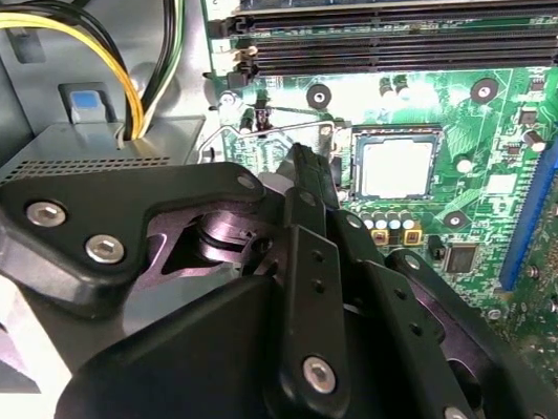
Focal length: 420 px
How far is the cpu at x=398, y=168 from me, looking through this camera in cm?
20.9

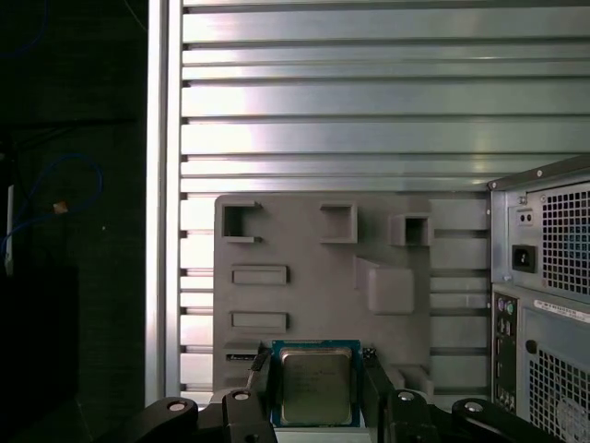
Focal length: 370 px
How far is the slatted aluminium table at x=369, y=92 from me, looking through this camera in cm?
37.8

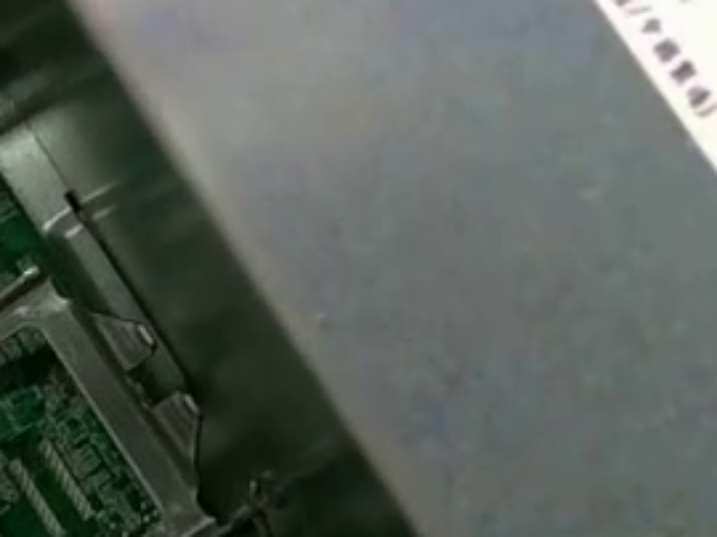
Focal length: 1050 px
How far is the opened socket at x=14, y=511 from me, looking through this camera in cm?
17.3

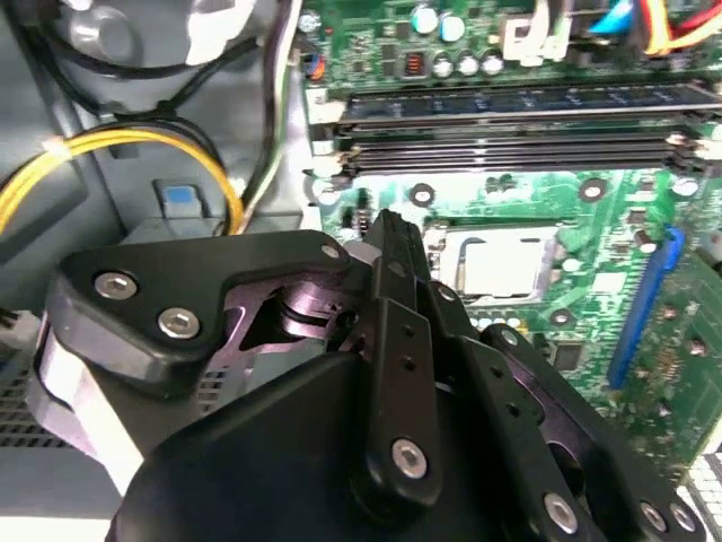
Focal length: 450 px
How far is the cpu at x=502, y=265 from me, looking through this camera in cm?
21.8

